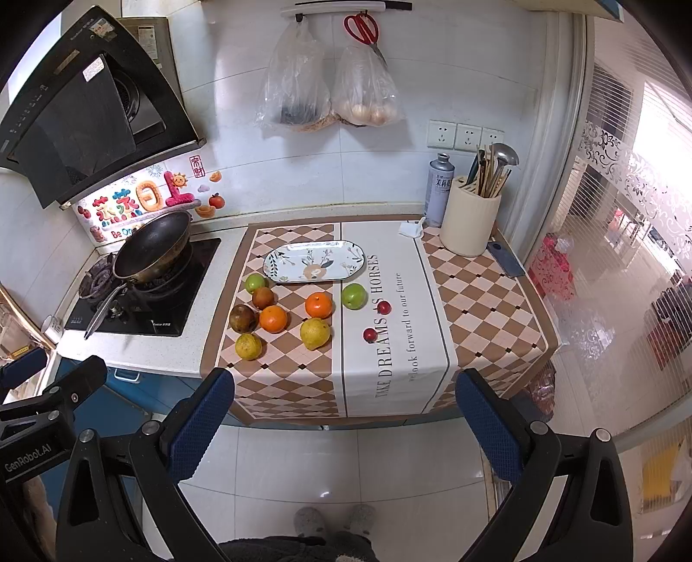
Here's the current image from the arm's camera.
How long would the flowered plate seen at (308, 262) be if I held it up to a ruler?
28.0 cm
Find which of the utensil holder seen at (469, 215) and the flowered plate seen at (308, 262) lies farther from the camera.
The flowered plate
